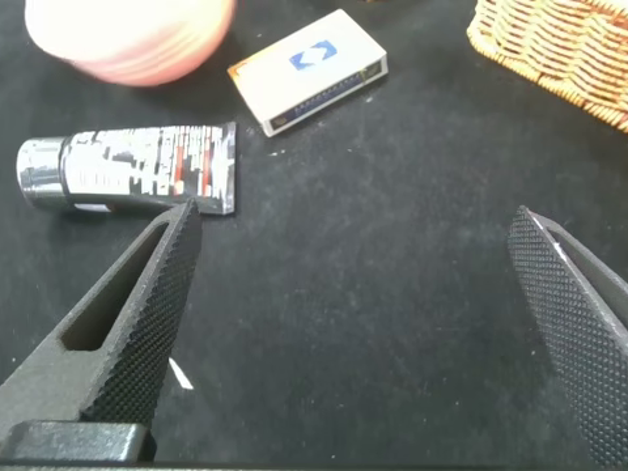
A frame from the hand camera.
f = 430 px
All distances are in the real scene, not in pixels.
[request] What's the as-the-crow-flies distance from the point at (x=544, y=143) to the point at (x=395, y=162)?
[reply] 3.4 inches
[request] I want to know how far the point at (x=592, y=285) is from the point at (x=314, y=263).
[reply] 6.3 inches
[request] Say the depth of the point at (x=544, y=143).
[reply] 9.7 inches
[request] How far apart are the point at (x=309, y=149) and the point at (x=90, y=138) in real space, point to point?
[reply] 5.4 inches
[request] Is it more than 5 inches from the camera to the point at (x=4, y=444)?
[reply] nope
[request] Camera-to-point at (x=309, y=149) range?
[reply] 10.9 inches
